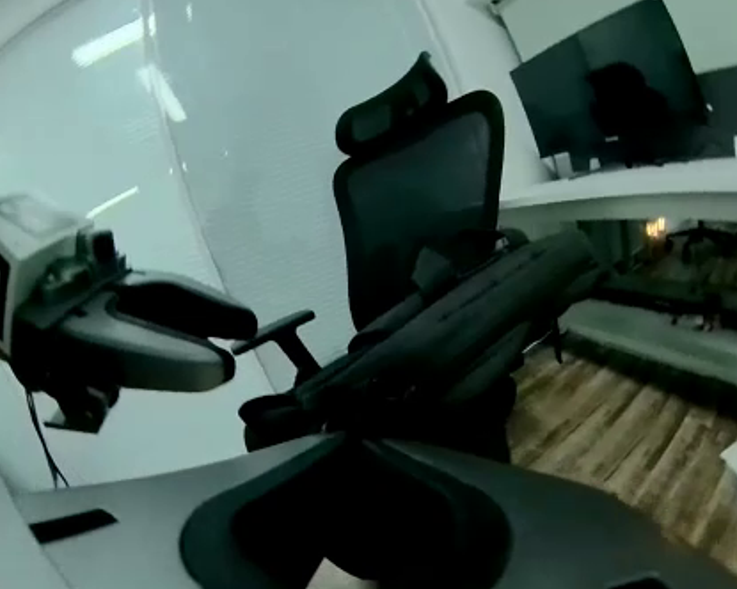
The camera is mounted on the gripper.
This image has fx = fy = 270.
The spot at (212, 220) vs the bag at (473, 313), which is nearer the lens? Format: JSON
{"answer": "bag at (473, 313)"}
What's the z-distance of the spot at (546, 130) from the camera? Answer in cm. No need to be exact. Format: JSON
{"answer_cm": 84}
I'm checking: the spot at (118, 297) further than 10 cm from the camera? Format: JSON
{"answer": true}
Which of these two is further from the camera: the spot at (148, 417), the spot at (469, 226)? Format: JSON
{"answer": "spot at (148, 417)"}
which one closer to camera, the spot at (263, 385) or the spot at (398, 167)? Format: JSON
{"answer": "spot at (398, 167)"}
Please determine how far apart the bag at (473, 313) and the spot at (118, 297) are. Answer in cm. No need to be exact. Format: JSON
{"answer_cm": 22}
How far is the spot at (148, 417) located from the spot at (263, 385)? Answer in cm. No need to be exact. Format: JSON
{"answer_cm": 50}
